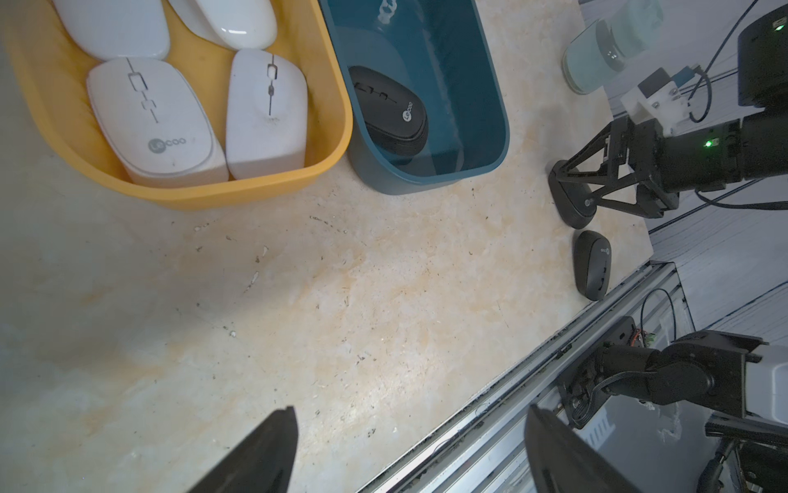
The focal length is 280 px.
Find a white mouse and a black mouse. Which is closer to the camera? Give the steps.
White mouse: at (154, 124), depth: about 17.7 cm
Black mouse: at (592, 245), depth: about 40.1 cm
Compare the depths: 17.7 < 40.1
Closer: white mouse
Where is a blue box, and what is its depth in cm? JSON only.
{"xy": [417, 40], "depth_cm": 31.9}
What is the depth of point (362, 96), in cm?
25.1
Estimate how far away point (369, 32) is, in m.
0.294
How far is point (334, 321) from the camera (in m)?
0.244
